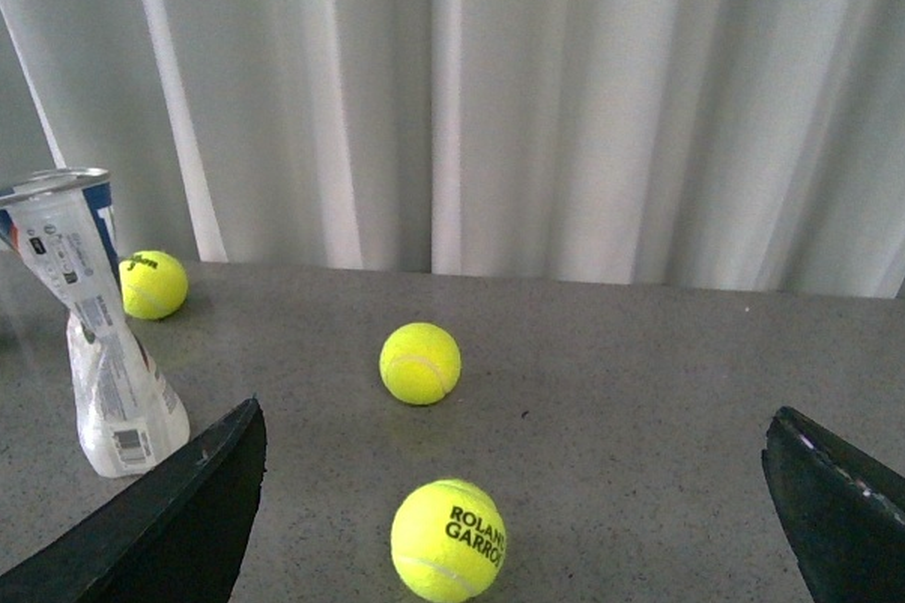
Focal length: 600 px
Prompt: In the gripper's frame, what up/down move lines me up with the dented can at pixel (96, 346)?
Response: down 5.5 inches

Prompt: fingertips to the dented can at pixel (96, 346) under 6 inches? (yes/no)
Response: no

